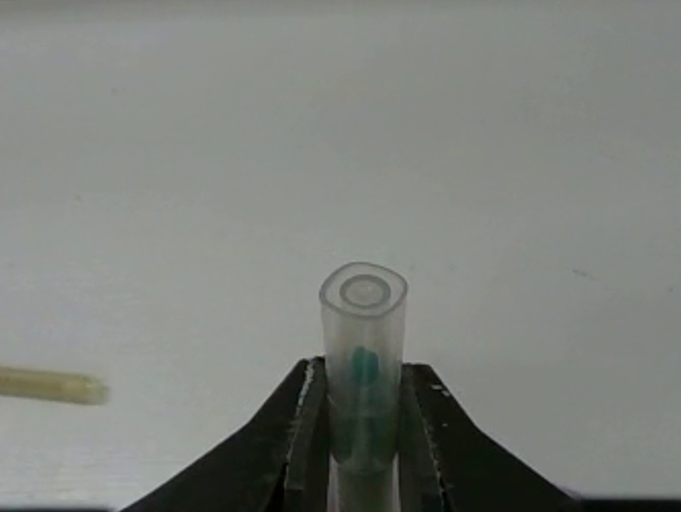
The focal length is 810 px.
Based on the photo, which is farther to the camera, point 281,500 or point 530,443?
point 530,443

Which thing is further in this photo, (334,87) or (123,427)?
(334,87)

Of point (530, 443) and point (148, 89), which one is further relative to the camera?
point (148, 89)

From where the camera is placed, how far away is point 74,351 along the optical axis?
0.40m

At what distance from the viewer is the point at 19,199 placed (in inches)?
17.82

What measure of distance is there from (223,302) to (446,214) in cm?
12.9

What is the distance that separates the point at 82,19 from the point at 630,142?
355mm

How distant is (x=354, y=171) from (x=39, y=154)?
0.18 m

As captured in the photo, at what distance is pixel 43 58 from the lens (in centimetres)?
51.2

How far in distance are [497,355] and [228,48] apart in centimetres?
26.2

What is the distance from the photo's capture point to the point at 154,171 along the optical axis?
1.513ft

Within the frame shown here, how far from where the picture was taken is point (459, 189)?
17.62 inches

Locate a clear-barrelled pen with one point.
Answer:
(365, 295)

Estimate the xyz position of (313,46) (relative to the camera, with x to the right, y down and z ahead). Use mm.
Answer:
(-17, -132, 512)

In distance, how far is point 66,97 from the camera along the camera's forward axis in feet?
1.62

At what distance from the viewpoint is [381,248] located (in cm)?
42.7

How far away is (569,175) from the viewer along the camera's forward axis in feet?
1.48

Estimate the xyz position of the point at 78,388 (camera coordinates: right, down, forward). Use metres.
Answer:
(-0.123, 0.062, 0.381)
